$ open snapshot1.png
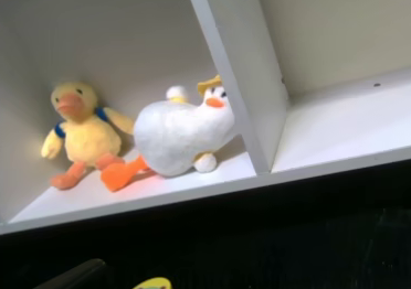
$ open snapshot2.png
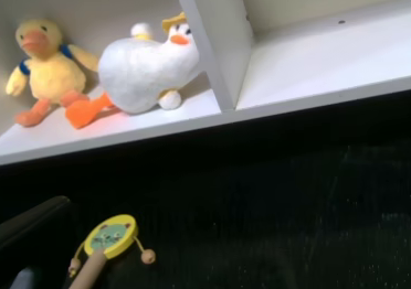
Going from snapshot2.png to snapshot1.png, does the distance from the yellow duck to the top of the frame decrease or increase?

Increase

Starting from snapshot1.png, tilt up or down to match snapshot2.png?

Down

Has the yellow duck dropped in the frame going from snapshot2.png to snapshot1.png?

Yes

